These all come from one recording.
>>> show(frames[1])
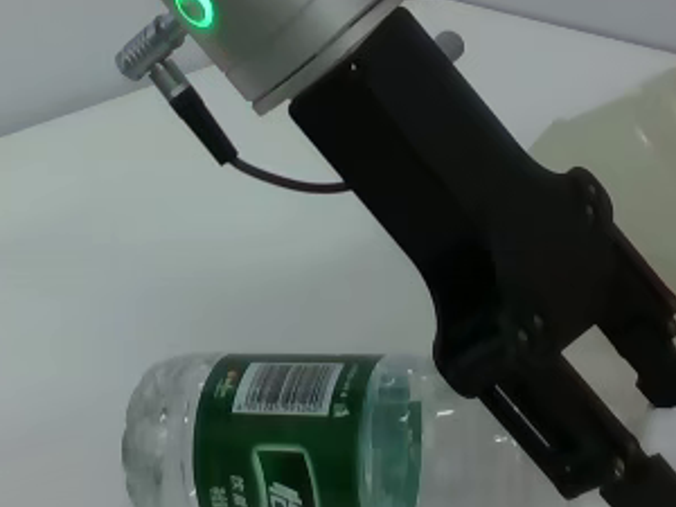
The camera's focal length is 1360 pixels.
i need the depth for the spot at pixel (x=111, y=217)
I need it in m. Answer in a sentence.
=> It's 0.736 m away.
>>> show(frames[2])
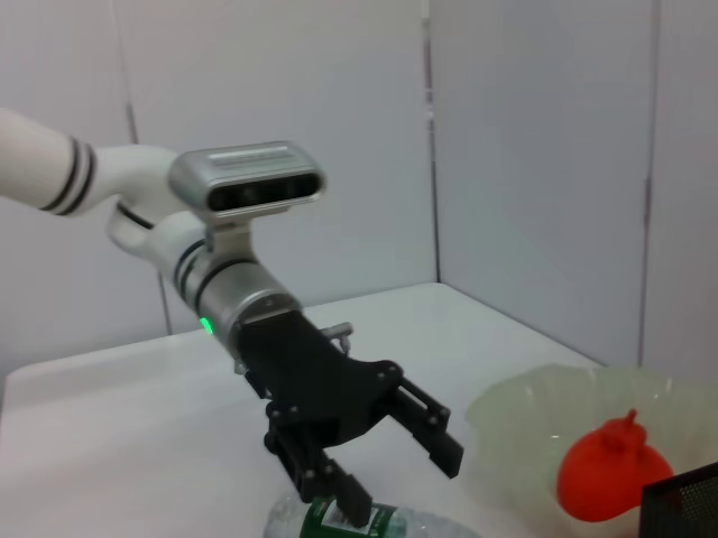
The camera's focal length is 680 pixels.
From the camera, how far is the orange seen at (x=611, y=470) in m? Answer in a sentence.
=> The depth is 0.471 m.
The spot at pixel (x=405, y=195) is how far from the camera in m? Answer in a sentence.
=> The spot at pixel (x=405, y=195) sits about 0.993 m away.
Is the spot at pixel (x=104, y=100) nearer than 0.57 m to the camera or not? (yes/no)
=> no
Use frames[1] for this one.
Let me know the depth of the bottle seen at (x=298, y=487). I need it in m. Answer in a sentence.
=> It's about 0.411 m away.
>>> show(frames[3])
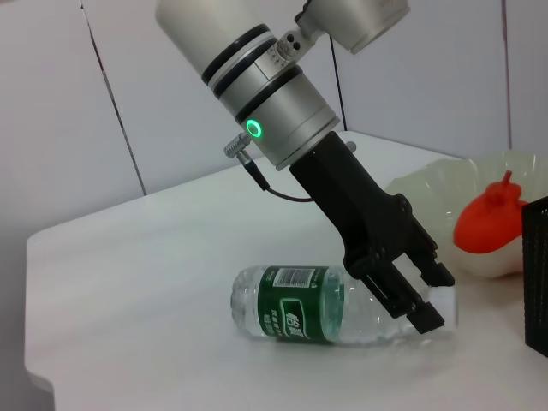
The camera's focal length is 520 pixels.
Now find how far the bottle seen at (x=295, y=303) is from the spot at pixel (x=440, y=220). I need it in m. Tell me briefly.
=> Around 0.233 m.
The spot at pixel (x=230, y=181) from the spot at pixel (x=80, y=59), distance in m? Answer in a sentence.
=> My estimate is 0.298 m.
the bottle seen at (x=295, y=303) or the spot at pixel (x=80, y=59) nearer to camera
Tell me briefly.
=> The bottle seen at (x=295, y=303), I think.
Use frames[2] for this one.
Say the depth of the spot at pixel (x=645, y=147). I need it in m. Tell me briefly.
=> About 0.630 m.
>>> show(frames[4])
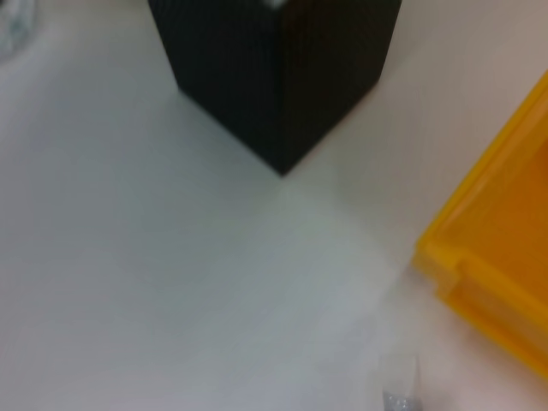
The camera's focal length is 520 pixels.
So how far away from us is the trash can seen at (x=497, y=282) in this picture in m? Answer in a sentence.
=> That's 0.166 m.
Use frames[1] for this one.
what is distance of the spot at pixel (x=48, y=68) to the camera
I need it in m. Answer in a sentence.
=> The camera is 0.915 m from the spot at pixel (x=48, y=68).
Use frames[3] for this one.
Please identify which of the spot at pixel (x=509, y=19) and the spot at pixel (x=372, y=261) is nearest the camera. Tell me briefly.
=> Going with the spot at pixel (x=372, y=261).
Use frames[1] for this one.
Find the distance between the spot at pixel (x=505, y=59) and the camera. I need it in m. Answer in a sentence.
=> The camera is 0.846 m from the spot at pixel (x=505, y=59).
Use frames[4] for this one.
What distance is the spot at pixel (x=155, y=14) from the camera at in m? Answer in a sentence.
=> I'd estimate 0.202 m.
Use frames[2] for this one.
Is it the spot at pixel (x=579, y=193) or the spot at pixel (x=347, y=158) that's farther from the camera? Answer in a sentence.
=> The spot at pixel (x=347, y=158) is further away.
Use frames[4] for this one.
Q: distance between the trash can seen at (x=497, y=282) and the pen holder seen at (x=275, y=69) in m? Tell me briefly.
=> 0.097 m
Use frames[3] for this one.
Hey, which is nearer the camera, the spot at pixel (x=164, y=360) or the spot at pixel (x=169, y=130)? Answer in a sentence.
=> The spot at pixel (x=164, y=360) is the nearer one.
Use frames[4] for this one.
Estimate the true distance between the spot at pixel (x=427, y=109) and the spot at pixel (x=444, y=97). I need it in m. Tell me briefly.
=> Estimated: 0.011 m.
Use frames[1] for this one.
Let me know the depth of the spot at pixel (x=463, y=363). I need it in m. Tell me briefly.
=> About 0.347 m.
